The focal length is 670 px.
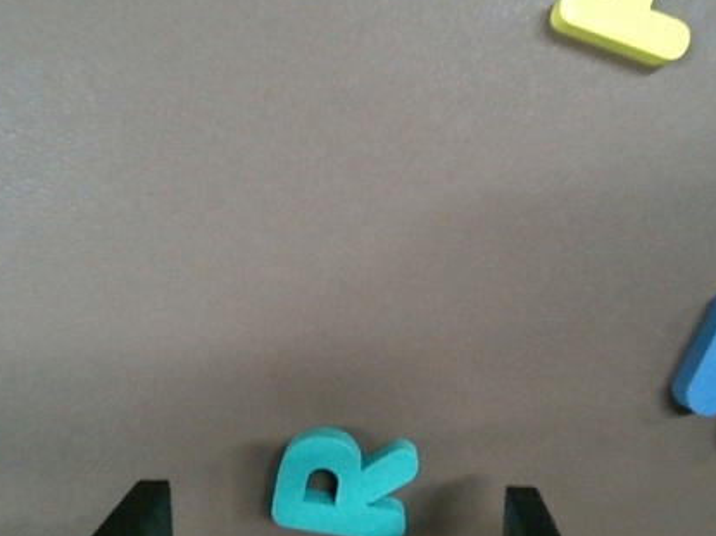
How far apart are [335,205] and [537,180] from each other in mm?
50

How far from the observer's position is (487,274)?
16.5cm

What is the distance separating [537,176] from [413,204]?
0.031 meters

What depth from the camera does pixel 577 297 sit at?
166 mm

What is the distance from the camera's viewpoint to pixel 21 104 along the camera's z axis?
6.30 inches

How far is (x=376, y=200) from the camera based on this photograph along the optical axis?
163 millimetres

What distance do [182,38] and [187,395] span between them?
0.283 ft

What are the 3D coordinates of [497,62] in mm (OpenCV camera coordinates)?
(33, -49, 159)

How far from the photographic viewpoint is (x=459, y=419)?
169 mm

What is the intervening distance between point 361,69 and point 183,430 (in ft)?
0.325

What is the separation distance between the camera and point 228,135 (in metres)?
0.161

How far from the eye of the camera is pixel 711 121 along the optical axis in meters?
0.161

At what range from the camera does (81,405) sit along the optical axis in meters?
0.168

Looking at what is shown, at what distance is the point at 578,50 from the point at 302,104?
6.7 cm

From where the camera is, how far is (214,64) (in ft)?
0.521

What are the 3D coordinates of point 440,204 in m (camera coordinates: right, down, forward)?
(0.020, -0.016, 0.163)

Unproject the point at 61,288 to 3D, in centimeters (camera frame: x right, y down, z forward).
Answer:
(-7.2, 0.5, 16.5)
